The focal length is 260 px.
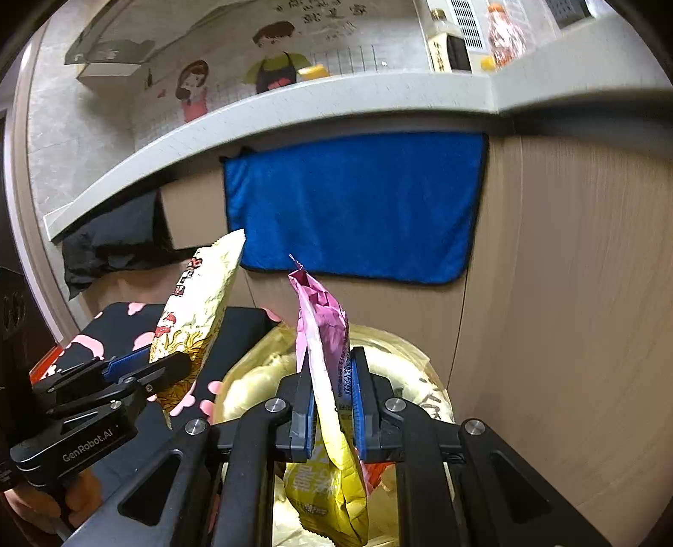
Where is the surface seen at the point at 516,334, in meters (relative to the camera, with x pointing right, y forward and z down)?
(0.232, 0.272, 0.076)

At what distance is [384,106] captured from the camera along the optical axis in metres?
0.27

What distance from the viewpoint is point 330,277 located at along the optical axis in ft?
1.34

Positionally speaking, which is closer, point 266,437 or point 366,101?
point 266,437

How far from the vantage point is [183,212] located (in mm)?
409

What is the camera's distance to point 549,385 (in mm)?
174

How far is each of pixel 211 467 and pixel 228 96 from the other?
1127 mm

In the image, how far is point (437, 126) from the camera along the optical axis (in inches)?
11.19

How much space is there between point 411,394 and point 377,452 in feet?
0.73

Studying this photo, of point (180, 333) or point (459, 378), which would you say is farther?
point (459, 378)

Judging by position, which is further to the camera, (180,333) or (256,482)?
(180,333)

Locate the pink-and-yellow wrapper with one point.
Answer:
[326,364]

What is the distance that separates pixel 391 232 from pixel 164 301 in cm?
51.8

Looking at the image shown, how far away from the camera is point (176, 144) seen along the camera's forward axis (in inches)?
12.82

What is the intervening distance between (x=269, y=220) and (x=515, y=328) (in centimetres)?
37.7

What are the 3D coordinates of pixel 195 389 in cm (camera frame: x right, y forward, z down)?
(-18.8, 28.7, 15.2)

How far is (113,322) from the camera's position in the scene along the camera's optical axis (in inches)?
18.85

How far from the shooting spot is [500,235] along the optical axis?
31.7 centimetres
